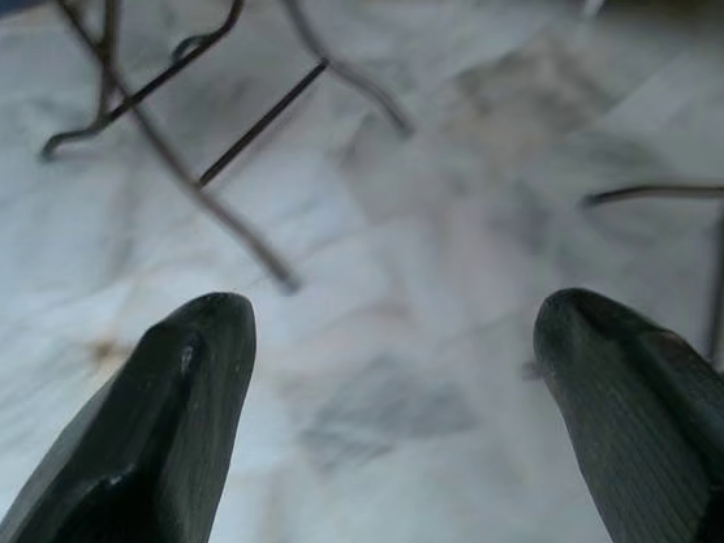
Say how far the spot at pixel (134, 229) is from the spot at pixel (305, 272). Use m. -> Approximately 0.345 m.
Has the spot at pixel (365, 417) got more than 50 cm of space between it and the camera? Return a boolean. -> True
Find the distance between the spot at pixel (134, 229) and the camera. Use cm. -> Approximately 101.6 cm.
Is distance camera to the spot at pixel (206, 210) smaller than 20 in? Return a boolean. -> False
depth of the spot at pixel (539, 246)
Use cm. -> Approximately 100.8 cm.
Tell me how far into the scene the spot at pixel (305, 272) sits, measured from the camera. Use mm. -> Approximately 970 mm.
